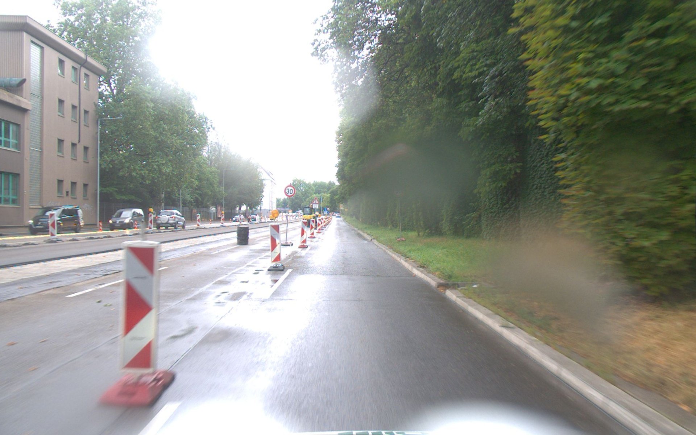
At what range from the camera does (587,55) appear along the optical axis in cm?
830

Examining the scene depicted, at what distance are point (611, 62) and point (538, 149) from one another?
13.1 metres

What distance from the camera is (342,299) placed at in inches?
418

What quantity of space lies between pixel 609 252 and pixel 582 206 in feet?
2.24

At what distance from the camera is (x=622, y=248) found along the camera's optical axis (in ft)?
23.4

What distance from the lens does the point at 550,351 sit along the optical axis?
626cm

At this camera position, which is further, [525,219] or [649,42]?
[525,219]

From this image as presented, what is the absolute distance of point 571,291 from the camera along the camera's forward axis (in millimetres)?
9799

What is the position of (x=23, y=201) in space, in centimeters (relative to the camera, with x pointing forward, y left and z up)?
(4871, 2753, 99)

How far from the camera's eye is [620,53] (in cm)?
672

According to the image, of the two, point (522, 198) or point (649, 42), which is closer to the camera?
point (649, 42)

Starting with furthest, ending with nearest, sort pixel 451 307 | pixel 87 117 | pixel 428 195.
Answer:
pixel 87 117
pixel 428 195
pixel 451 307

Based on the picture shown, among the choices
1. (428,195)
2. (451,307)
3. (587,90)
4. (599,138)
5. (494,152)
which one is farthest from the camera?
(428,195)

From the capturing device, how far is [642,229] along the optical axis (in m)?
7.03

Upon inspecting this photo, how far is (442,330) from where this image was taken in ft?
26.2

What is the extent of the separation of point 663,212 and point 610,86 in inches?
64.5

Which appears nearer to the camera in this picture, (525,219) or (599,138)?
(599,138)

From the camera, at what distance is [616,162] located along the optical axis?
25.0 feet

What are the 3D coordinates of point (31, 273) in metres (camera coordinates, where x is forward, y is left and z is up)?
(14.14, 7.79, -1.37)

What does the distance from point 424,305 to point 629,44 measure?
517 cm

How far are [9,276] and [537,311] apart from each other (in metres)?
11.7

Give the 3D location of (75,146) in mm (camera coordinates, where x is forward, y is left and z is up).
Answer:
(59184, 28080, 6510)

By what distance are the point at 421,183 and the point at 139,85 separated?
39.9 m
